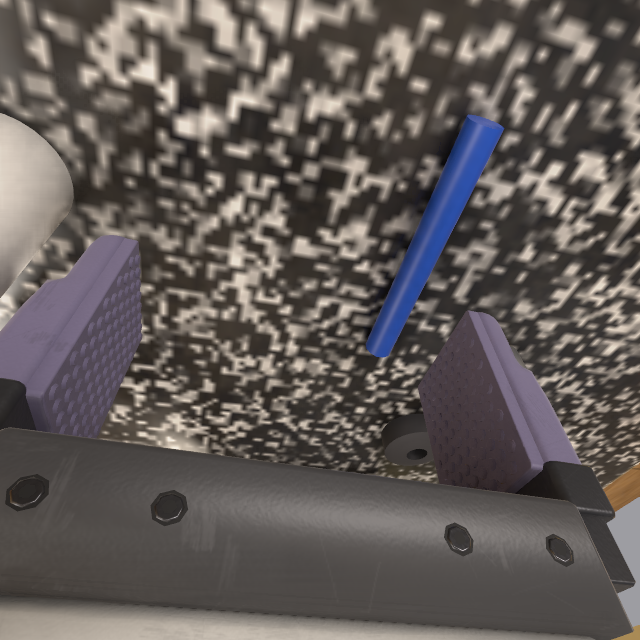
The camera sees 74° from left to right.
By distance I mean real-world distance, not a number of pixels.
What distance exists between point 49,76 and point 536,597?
0.164 meters

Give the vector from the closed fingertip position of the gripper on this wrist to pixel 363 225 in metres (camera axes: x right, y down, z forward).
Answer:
(0.023, -0.036, 0.025)

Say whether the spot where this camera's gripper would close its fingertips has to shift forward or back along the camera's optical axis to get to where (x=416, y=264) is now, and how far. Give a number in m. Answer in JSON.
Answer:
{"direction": "forward", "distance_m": 0.025}

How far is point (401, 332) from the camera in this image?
0.638ft

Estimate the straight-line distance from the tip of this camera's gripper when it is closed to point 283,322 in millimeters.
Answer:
56

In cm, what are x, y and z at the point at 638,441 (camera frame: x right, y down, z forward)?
(20.8, 7.9, 27.4)

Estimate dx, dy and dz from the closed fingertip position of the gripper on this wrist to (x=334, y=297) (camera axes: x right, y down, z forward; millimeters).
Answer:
(13, -11, 47)

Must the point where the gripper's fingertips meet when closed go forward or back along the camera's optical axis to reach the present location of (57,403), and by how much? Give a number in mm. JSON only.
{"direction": "back", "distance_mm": 53}

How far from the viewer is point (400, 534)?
6.3 cm

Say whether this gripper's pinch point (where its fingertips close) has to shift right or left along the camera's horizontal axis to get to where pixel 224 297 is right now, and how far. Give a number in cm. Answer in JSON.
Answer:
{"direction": "left", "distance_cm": 3.3}

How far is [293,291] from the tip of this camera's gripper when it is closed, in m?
0.046

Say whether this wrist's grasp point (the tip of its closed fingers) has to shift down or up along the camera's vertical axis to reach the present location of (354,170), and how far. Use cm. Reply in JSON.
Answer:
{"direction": "up", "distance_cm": 5.2}

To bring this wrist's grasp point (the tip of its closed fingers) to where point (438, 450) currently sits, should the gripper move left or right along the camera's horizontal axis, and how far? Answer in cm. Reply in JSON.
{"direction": "right", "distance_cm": 4.2}

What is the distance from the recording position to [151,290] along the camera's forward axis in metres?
0.170

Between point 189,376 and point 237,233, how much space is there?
3.37 inches

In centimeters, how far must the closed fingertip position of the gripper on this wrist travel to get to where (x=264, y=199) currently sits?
4.8

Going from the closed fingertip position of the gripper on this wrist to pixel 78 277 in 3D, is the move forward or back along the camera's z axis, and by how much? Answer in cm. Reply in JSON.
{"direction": "back", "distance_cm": 3.7}

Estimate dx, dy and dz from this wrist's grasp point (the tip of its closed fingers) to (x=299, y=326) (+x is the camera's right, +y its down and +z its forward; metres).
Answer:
(-0.003, 0.002, 0.057)

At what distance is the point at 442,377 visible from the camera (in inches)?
5.22

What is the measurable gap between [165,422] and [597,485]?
0.203 meters
